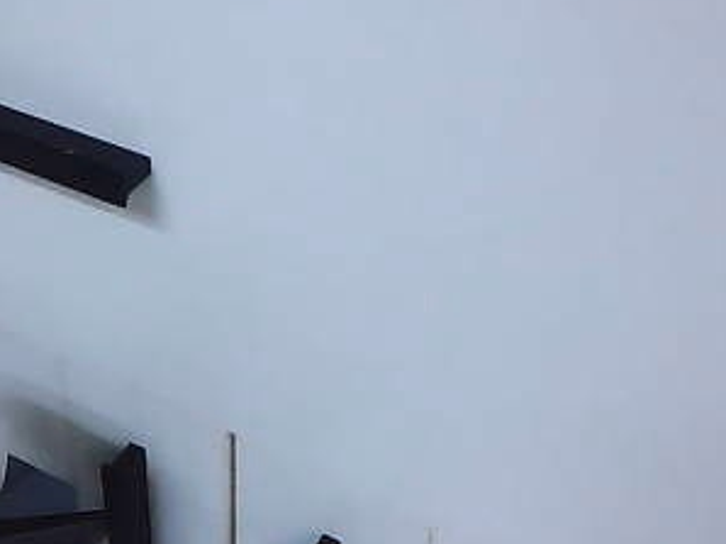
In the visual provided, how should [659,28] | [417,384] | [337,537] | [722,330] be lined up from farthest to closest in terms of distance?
[337,537] → [417,384] → [722,330] → [659,28]

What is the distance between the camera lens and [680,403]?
10.78 inches

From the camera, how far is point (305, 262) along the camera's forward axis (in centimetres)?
30.2

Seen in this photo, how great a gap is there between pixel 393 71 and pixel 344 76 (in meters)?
0.013

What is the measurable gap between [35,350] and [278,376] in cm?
10.5

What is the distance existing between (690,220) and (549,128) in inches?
1.38

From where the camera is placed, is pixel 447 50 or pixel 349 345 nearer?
pixel 447 50

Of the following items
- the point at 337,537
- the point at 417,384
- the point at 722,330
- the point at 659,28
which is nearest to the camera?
the point at 659,28

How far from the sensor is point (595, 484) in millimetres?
302

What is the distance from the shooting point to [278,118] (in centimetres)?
27.7

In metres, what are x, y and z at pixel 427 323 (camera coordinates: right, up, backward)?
(0.017, -0.013, -0.295)

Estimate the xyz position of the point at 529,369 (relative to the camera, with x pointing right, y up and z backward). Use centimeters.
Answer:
(4.1, -2.4, -28.8)

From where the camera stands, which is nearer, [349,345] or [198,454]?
[349,345]

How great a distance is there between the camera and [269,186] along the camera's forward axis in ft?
0.958

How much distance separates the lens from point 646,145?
23.8 cm

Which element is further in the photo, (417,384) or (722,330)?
(417,384)

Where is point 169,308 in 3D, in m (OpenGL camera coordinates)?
(-0.060, -0.012, -0.340)

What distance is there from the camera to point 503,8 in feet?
0.768

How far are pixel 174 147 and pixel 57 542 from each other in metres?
0.156

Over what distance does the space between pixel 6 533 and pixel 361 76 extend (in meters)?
0.185

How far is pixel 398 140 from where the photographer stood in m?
0.265

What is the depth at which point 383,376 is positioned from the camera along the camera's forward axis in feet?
1.032

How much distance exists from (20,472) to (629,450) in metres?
0.256
